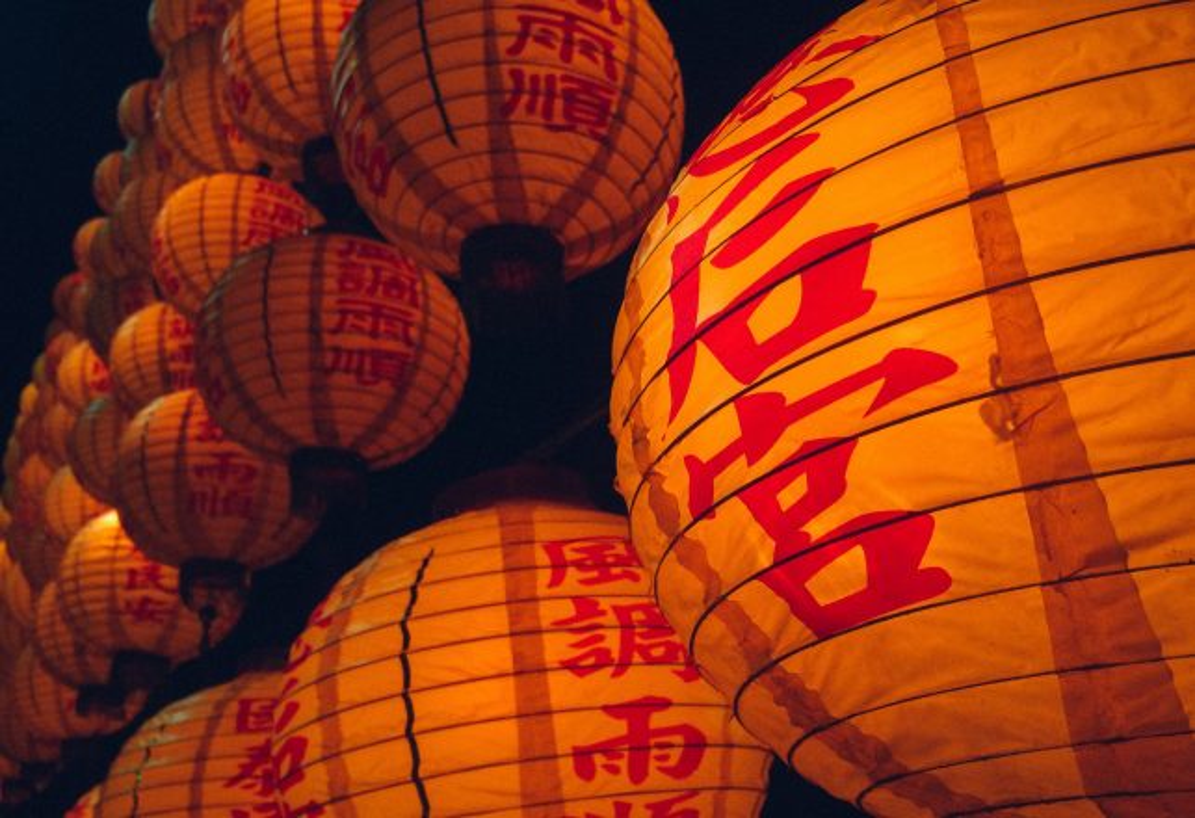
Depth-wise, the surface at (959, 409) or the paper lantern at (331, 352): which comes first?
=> That's the surface at (959, 409).
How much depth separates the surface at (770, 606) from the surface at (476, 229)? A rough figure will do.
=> That's about 70 centimeters.
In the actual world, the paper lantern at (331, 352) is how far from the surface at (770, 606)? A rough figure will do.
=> Best guess: 104 centimeters.
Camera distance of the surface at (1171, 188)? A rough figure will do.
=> Estimated at 89 centimeters.
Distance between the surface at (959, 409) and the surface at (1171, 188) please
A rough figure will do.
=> Around 18 centimeters, point to point.
